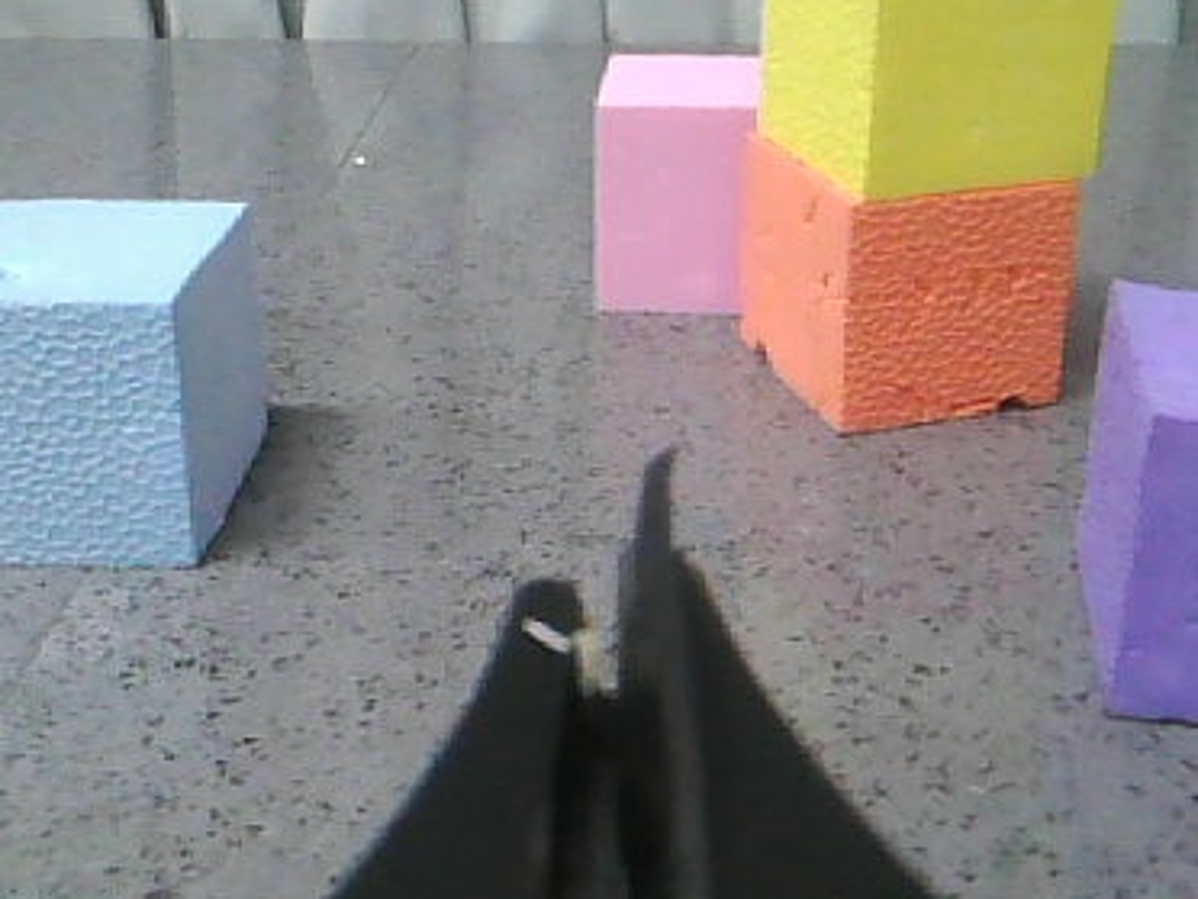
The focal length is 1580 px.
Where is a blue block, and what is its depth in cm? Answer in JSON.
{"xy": [72, 368], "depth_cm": 31.3}
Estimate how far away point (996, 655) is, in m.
0.297
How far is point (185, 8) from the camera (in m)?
0.777
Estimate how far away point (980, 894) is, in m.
0.241
